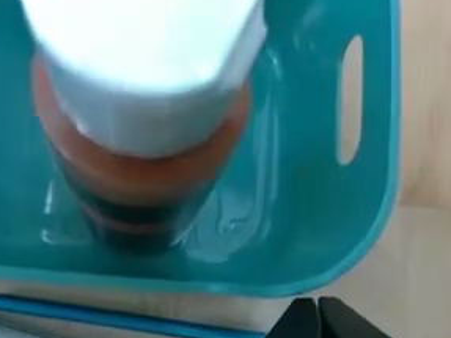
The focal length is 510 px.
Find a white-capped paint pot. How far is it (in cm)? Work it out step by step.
Position in the image: (142, 5)
Opposite edges: (40, 49), (258, 49)
Size in pixels = 258 − 40 = 218 px
Actual size ≈ 2.4 cm
Depth = focal length × actual size ÷ size in pixels = 510 × 2.4 ÷ 218 = 5.6 cm
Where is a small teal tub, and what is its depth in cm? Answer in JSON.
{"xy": [291, 217], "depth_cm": 14.9}
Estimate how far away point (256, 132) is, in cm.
16.0
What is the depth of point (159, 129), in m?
0.06
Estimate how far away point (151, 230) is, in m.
0.11
